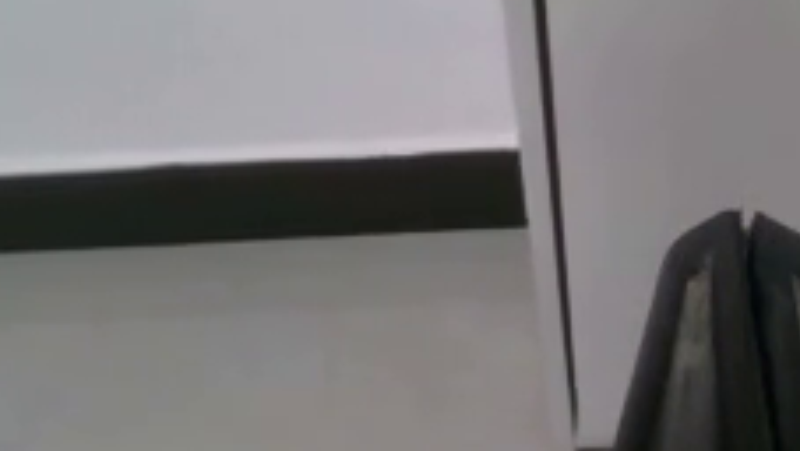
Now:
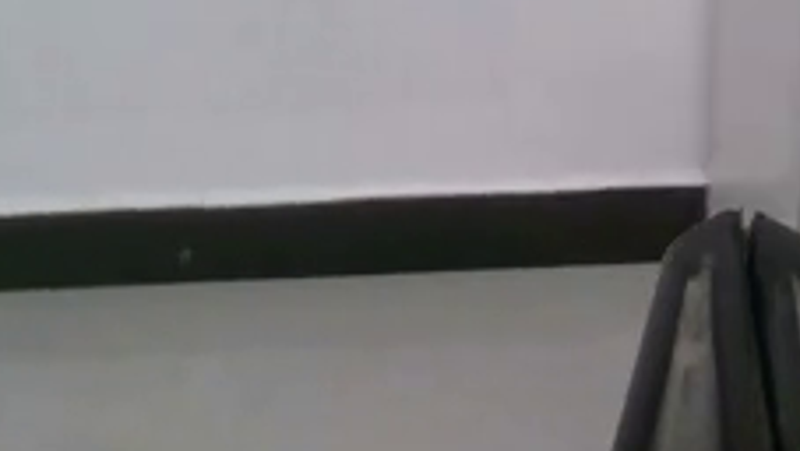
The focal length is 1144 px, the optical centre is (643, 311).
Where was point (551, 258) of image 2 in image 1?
[370, 230]
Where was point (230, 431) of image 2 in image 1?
out of view
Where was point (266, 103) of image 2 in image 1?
[11, 64]
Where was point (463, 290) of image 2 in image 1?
[270, 267]
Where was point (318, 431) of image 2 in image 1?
[93, 434]
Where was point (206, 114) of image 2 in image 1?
out of view
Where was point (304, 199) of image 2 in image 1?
[78, 167]
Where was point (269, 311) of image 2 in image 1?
[51, 291]
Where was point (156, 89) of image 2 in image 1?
out of view
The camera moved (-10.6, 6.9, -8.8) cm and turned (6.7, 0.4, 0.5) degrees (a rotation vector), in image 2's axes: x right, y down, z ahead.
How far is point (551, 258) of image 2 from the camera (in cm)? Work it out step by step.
Match in image 1: (370, 230)
Lens distortion: small
Corrected for the turn = (370, 230) rotated by (-6.7, -0.4, -0.5) degrees = (362, 366)
Parallax in x = 362 − 551 = -189 px
Pixels from centre = 362 − 643 = -281 px
Depth = (focal length × move right − pixels from centre × move ahead) ÷ parallax = (1144 × (-10.6) − (-281) × (-8.8)) ÷ (-189) = (-12126.4 − 2472.8) ÷ (-189) = -14599.2 ÷ (-189) = 77.2 cm
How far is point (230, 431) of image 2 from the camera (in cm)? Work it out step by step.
Match in image 1: out of view, so can't triangulate
Depth by eye ≈ 69.6 cm
